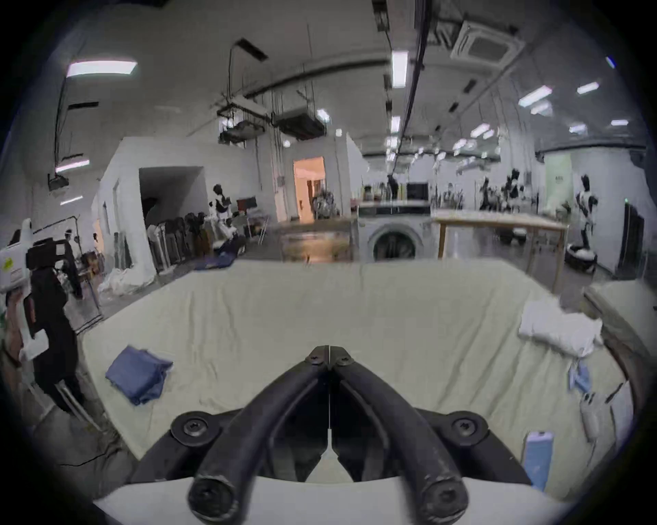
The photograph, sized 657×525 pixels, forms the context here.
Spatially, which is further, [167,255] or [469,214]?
[167,255]

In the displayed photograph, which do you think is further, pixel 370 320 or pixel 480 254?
pixel 480 254

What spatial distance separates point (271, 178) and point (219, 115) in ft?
8.897

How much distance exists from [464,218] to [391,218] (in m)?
0.645

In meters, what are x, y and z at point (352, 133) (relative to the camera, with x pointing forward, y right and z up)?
(6.863, 1.015, 5.343)

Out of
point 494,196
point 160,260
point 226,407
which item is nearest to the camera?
point 226,407

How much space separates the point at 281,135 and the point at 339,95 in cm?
311.5

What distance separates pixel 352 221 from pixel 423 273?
90.2 centimetres

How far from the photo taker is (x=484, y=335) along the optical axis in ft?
1.296

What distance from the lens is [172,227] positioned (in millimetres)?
3632

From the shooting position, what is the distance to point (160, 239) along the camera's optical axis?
3194 millimetres

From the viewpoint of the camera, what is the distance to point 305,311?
0.644m

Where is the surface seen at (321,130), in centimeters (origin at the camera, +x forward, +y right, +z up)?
(539.6, -22.4, 432.7)

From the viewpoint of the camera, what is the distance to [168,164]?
314.4cm

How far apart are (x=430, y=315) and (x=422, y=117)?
895.9 centimetres

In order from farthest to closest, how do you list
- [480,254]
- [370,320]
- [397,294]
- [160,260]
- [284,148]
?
[284,148], [160,260], [480,254], [397,294], [370,320]

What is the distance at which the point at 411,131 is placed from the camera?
637.3 centimetres

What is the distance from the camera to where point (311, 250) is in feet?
6.568

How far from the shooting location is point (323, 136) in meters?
5.734

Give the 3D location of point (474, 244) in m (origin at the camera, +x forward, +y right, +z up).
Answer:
(3.333, 3.055, 0.389)

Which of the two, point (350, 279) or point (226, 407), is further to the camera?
point (350, 279)

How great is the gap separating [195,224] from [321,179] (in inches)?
166.89

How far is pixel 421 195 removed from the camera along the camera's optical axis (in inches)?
279.45
